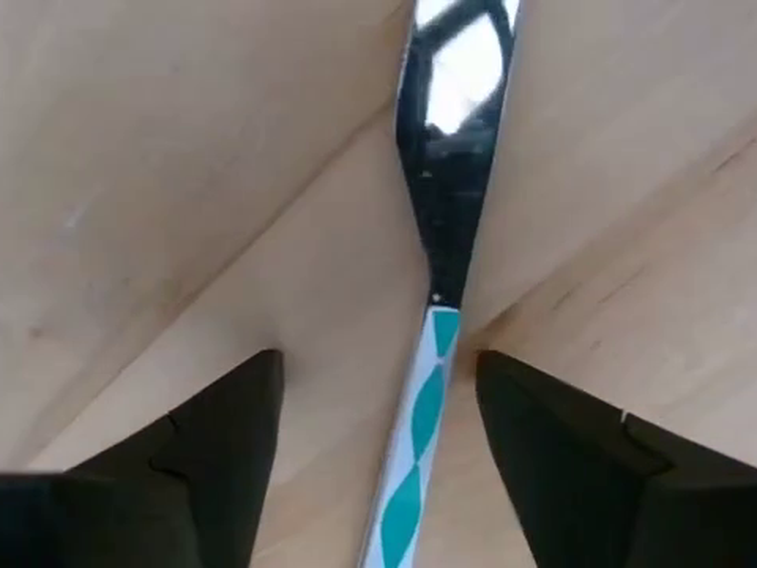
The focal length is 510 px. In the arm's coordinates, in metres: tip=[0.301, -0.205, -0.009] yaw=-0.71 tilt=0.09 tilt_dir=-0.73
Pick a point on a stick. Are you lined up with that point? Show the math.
Stick: at (418, 426)
Going straight down, the gripper lands at: (382, 376)
Error right in the image ≈ 0.007 m
Error up in the image ≈ -0.010 m
Image right, in the arm's axes = (cos(yaw), sin(yaw)) = (cos(-0.71), sin(-0.71)) = (0.758, -0.652)
Image up, in the arm's axes = (-sin(yaw), cos(yaw)) = (0.652, 0.758)
Move = error right × image right + error up × image up = 0.007 × (0.758, -0.652) + (-0.010) × (0.652, 0.758) = (-0.001, -0.012) m
Goal = tip + move = (0.301, -0.205) + (-0.001, -0.012) = (0.300, -0.217) m
Length of the move = √((-0.001)² + (-0.012)²) = 0.012 m
Lined up (within 0.02 m)? 0.012 < 0.02, so yes
